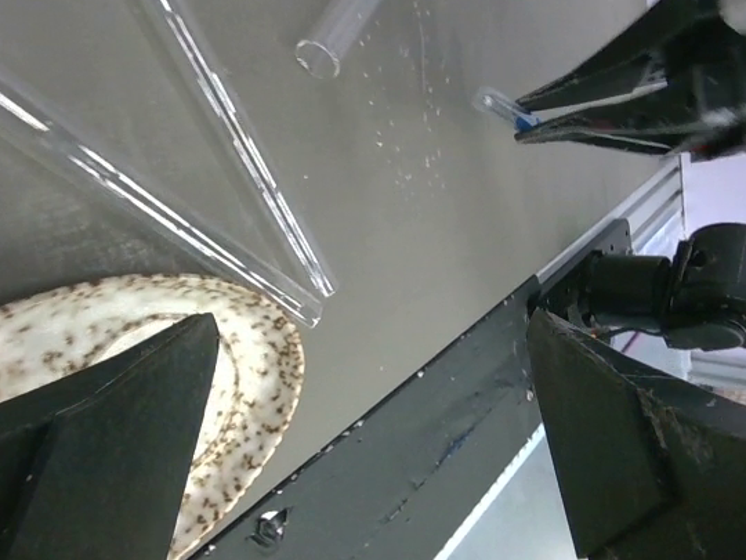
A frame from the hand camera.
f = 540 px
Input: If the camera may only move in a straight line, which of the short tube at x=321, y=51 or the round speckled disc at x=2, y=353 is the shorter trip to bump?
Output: The round speckled disc.
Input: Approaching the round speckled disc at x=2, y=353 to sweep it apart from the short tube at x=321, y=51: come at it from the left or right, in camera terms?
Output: Right.
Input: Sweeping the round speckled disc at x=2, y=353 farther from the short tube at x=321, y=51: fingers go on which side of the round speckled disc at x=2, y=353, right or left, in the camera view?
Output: Right.
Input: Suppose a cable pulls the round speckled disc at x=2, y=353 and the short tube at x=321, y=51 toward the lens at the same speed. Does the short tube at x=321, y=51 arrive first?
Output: No.
